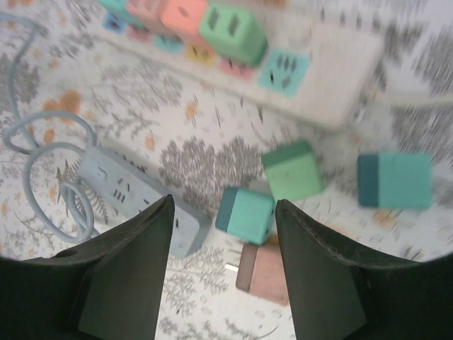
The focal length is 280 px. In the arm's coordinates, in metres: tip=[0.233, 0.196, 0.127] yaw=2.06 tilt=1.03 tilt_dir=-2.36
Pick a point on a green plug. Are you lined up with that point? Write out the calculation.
Green plug: at (233, 32)
Spot straight below the gripper: (273, 201)
Gap right in the image: about -0.011 m
Gap up in the image: about 0.122 m
Image right, in the arm's axes = (cos(yaw), sin(yaw)) = (cos(2.06), sin(2.06)) = (-0.470, 0.883)
Image up, in the arm's axes = (-sin(yaw), cos(yaw)) = (-0.883, -0.470)
Move = gap right * image right + gap up * image up = -0.011 * (-0.470, 0.883) + 0.122 * (-0.883, -0.470) = (-0.103, -0.067) m
New position = tip + move = (0.233, 0.196) + (-0.103, -0.067) = (0.130, 0.129) m
Distance to move = sqrt((-0.103)^2 + (-0.067)^2) = 0.123 m
Lined up (within 0.02 m)? 0.123 >= 0.02, so no
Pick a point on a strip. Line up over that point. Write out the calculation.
Strip: at (325, 78)
Spot straight below the gripper: (273, 201)
Gap right in the image: about 0.046 m
Gap up in the image: about 0.095 m
Image right, in the arm's axes = (cos(yaw), sin(yaw)) = (cos(2.06), sin(2.06)) = (-0.470, 0.883)
Image up, in the arm's axes = (-sin(yaw), cos(yaw)) = (-0.883, -0.470)
Move = gap right * image right + gap up * image up = 0.046 * (-0.470, 0.883) + 0.095 * (-0.883, -0.470) = (-0.106, -0.004) m
New position = tip + move = (0.233, 0.196) + (-0.106, -0.004) = (0.127, 0.192) m
Distance to move = sqrt((-0.106)^2 + (-0.004)^2) = 0.106 m
Lined up already (within 0.02 m)? 0.106 >= 0.02, so no
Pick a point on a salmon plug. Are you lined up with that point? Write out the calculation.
Salmon plug: at (183, 13)
Spot straight below the gripper: (273, 201)
Gap right in the image: about -0.055 m
Gap up in the image: about 0.149 m
Image right, in the arm's axes = (cos(yaw), sin(yaw)) = (cos(2.06), sin(2.06)) = (-0.470, 0.883)
Image up, in the arm's axes = (-sin(yaw), cos(yaw)) = (-0.883, -0.470)
Move = gap right * image right + gap up * image up = -0.055 * (-0.470, 0.883) + 0.149 * (-0.883, -0.470) = (-0.106, -0.119) m
New position = tip + move = (0.233, 0.196) + (-0.106, -0.119) = (0.127, 0.077) m
Distance to move = sqrt((-0.106)^2 + (-0.119)^2) = 0.159 m
Lined up (within 0.02 m)? 0.159 >= 0.02, so no
